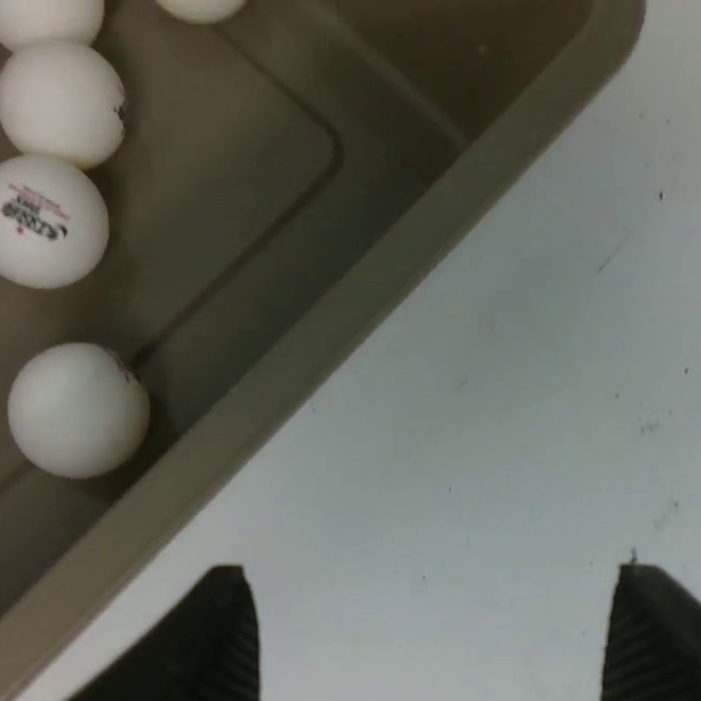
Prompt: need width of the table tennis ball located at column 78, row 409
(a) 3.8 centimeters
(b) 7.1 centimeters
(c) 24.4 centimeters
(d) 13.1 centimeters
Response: a

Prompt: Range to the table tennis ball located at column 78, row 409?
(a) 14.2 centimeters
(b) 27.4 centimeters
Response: b

